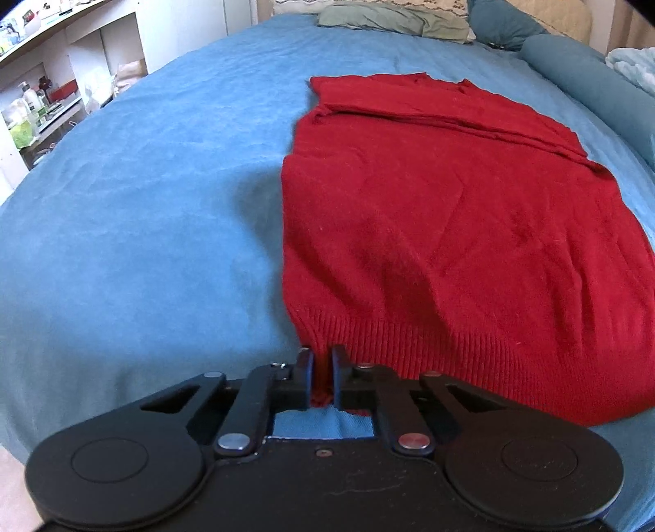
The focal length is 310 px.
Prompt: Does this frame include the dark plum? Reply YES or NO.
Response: NO

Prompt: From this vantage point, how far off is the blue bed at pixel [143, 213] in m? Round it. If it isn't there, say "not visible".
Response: Approximately 0.21 m

